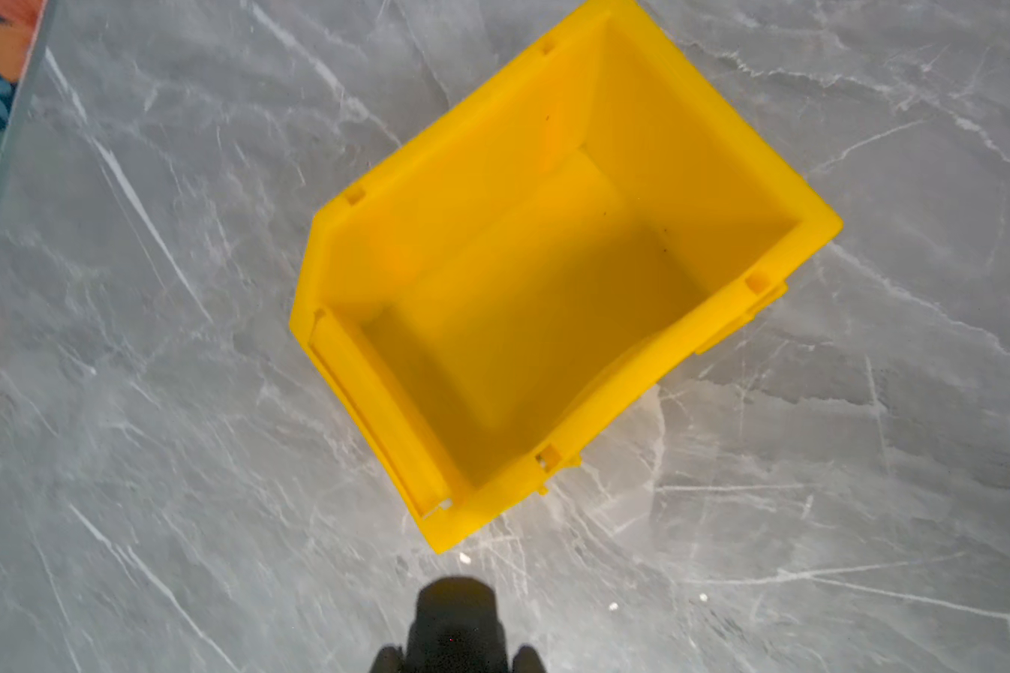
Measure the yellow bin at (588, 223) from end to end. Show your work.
Actual size ≈ 17.7 cm
Opposite edges: (352, 416), (728, 105)
Size in pixels = sqrt((728 - 352)^2 + (416 - 105)^2) = 488 px
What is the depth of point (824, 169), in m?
0.25
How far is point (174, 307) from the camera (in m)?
0.27
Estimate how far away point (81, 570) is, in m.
0.25
